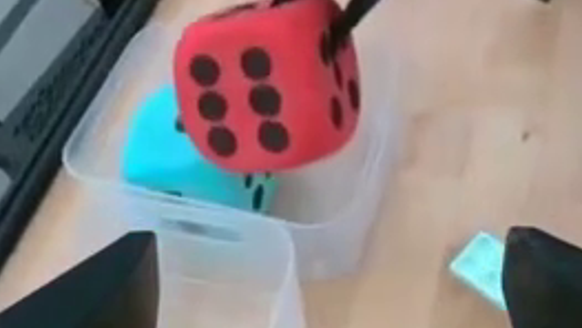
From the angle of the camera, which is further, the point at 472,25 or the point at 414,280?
the point at 472,25

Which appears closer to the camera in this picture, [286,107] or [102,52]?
[286,107]

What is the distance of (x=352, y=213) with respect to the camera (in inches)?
16.53

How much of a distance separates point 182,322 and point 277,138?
16.5 centimetres

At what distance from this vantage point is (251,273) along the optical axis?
446 millimetres

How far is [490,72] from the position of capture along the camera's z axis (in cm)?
52.5

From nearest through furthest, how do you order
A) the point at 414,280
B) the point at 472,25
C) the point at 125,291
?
the point at 125,291, the point at 414,280, the point at 472,25

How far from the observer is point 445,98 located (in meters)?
0.52

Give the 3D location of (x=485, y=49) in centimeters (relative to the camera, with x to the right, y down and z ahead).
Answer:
(14.5, -8.6, 53.9)

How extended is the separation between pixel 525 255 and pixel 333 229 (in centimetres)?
30.6

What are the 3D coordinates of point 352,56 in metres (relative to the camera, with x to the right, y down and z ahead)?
(0.032, -0.056, 0.375)

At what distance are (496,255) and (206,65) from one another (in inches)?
8.33

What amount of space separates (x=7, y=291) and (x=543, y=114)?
1.275 feet

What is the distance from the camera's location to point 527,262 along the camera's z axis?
0.10 meters

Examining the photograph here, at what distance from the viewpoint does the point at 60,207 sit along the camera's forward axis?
20.80 inches

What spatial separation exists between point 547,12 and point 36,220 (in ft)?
1.36

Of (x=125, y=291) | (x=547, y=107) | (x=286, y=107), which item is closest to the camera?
(x=125, y=291)

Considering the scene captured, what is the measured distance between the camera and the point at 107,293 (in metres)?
0.08

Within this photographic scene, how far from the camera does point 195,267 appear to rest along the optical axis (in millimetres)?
467

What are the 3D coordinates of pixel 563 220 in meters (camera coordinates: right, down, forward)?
(0.166, 0.034, 0.447)

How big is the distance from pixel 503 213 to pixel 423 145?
0.07 metres

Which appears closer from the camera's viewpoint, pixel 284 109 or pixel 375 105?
pixel 284 109

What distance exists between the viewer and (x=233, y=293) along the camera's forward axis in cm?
45.9
